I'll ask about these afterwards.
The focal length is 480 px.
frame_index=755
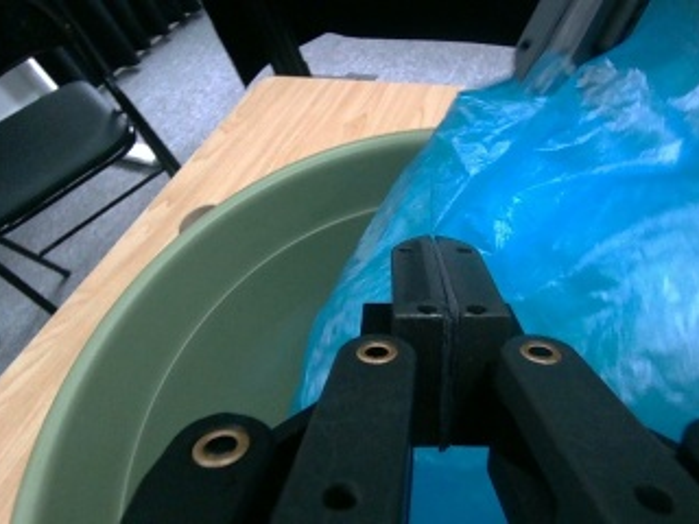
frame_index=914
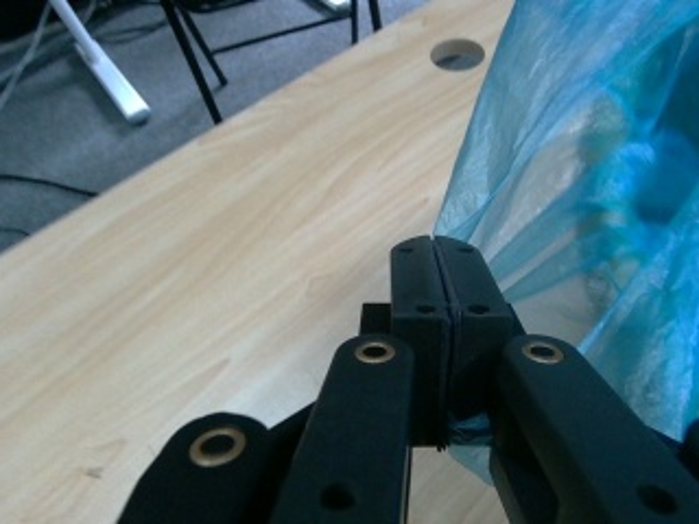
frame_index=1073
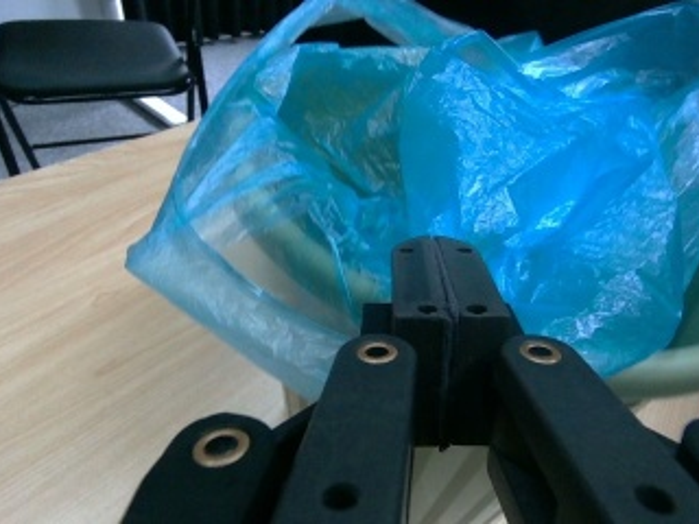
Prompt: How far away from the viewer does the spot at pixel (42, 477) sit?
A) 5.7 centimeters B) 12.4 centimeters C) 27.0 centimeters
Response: C

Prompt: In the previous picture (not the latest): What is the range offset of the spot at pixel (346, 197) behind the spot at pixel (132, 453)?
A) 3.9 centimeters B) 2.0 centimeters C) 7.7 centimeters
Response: C

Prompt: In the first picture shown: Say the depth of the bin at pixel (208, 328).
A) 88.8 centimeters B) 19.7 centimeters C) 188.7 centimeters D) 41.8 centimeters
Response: B

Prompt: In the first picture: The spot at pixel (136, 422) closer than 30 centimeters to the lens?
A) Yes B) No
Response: A

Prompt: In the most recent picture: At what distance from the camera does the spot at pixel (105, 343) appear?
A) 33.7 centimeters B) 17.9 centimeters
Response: A

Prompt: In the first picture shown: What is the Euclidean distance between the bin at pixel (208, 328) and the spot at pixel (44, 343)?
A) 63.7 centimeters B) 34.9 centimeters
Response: B

